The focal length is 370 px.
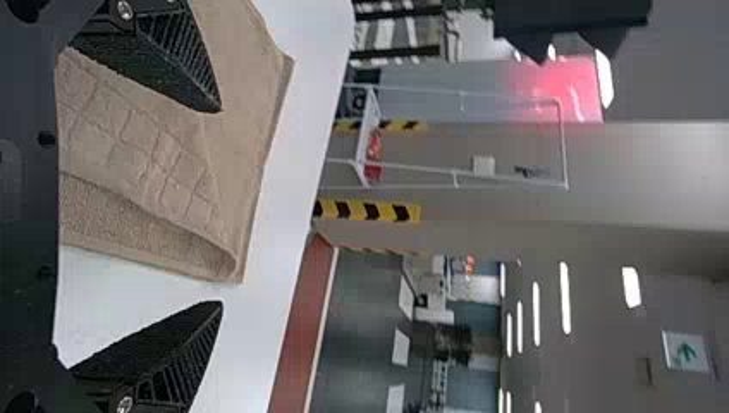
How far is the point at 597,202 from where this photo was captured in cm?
205.0

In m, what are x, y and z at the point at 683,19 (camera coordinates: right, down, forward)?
(2.757, -1.628, 3.263)

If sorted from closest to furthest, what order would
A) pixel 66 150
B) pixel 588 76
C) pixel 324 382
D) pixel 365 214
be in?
pixel 66 150 → pixel 365 214 → pixel 588 76 → pixel 324 382

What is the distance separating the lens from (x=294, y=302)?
101.49 inches

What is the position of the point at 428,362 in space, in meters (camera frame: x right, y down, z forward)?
(1.734, 4.634, 10.962)

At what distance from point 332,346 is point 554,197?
2294 millimetres

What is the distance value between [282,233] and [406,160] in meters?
1.94

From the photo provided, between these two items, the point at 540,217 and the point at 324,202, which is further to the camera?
the point at 324,202

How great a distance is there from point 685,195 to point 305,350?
257.2 cm

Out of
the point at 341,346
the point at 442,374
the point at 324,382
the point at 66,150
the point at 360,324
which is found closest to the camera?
the point at 66,150

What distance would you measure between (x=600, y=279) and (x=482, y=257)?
101.77 inches

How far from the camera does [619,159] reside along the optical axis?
2.12 metres

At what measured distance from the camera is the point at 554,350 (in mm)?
6223

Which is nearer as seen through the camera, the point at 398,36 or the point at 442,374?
the point at 398,36

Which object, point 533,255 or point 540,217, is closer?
point 540,217

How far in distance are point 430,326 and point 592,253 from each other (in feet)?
30.31

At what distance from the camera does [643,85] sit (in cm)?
321.1

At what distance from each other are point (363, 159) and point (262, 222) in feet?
5.58

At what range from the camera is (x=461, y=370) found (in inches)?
492.90

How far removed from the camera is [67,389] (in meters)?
0.11

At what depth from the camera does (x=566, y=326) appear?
18.513 feet

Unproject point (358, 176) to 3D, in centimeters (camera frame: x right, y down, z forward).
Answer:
(-6.8, -16.7, 218.8)

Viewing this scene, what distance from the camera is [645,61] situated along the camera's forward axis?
3.27 metres
